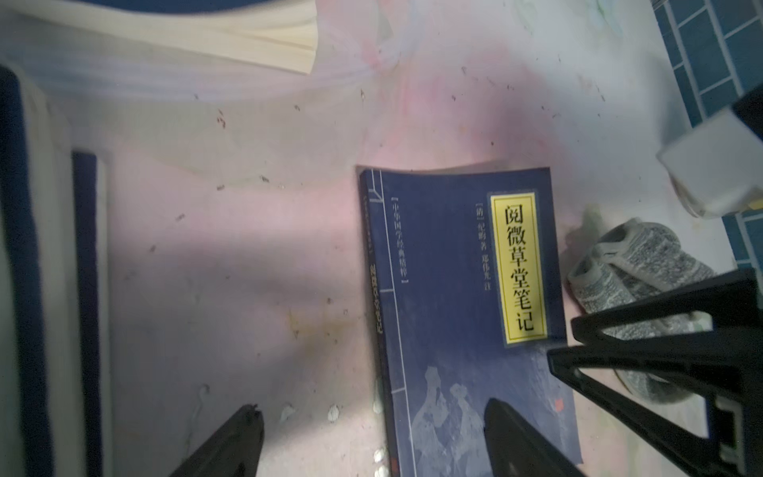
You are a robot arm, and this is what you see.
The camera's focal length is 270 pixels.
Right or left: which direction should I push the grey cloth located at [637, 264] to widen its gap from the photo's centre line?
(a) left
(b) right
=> b
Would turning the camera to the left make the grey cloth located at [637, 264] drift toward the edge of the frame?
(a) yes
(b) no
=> a
